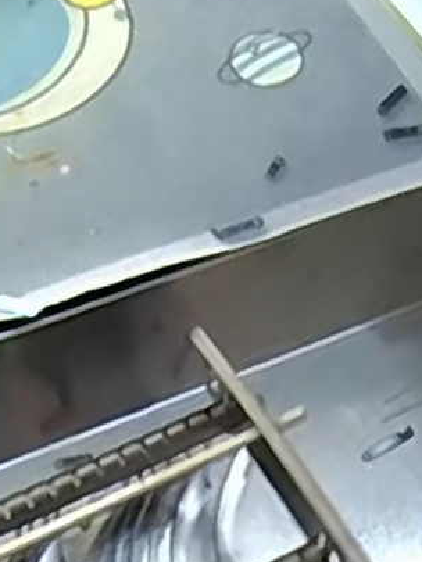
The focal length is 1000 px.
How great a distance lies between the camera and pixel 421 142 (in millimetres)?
534

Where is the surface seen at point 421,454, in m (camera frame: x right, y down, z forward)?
(0.124, 0.103, 0.603)

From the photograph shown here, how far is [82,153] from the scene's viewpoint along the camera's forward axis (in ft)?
1.703

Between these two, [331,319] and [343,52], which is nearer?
[343,52]

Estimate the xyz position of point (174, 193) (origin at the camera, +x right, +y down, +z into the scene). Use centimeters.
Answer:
(-1.9, -4.5, 50.9)

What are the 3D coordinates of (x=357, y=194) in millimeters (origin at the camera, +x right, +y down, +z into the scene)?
(74, -44, 514)

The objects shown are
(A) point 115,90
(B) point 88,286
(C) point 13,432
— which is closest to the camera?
(B) point 88,286

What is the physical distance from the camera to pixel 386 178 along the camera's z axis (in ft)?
1.705

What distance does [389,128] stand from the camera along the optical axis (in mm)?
538

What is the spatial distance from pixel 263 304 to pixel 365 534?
0.554 ft

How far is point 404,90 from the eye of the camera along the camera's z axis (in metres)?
0.547

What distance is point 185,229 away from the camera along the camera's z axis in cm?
49.8

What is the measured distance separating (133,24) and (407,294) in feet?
0.849

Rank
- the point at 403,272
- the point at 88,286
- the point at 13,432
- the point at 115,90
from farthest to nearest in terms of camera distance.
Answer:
the point at 403,272
the point at 13,432
the point at 115,90
the point at 88,286

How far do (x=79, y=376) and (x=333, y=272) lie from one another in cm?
18.5

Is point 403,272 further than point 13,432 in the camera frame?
Yes

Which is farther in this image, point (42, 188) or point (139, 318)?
point (139, 318)

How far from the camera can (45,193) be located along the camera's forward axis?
50.7 cm

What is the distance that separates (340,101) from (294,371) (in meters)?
0.168

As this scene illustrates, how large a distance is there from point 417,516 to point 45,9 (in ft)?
1.197

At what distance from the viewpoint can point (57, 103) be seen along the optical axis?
0.536 m

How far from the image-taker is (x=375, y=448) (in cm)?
60.5

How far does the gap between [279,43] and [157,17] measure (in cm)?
7.1
